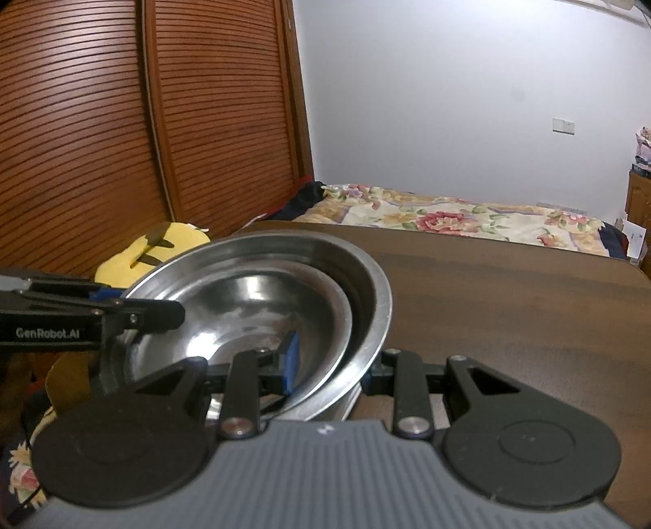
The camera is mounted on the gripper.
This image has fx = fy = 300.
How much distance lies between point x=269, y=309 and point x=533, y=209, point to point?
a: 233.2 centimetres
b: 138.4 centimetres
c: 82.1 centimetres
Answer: b
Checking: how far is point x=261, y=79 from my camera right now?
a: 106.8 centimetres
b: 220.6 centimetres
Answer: a
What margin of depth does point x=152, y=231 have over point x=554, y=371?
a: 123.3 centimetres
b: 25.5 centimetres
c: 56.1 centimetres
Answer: c
